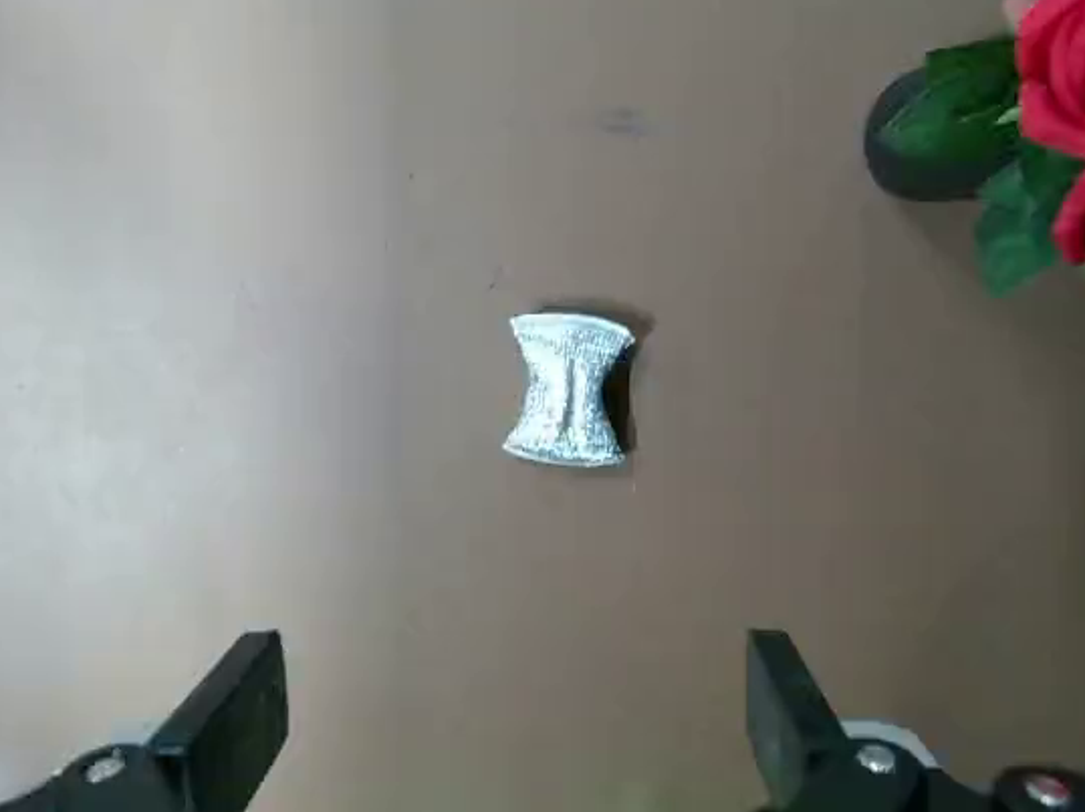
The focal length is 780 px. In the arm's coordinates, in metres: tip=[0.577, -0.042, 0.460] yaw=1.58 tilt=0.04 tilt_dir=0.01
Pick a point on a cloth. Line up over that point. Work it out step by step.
Cloth: pixel (569, 389)
Where the gripper would land: (555, 348)
Gap right in the picture ≈ 0.010 m
Gap up in the picture ≈ -0.031 m
Picture right, in the arm's axes = (cos(yaw), sin(yaw)) = (cos(1.58), sin(1.58)) = (-0.009, 1.000)
Picture up, in the arm's axes = (-sin(yaw), cos(yaw)) = (-1.000, -0.009)
Move = gap right × picture right + gap up × picture up = 0.010 × (-0.009, 1.000) + (-0.031) × (-1.000, -0.009) = (0.031, 0.010) m
Target = tip + move = (0.577, -0.042) + (0.031, 0.010) = (0.608, -0.032) m
Distance to move = √(0.031² + 0.010²) = 0.033 m
Already lined up (within 0.02 m)? 0.033 ≥ 0.02, so no
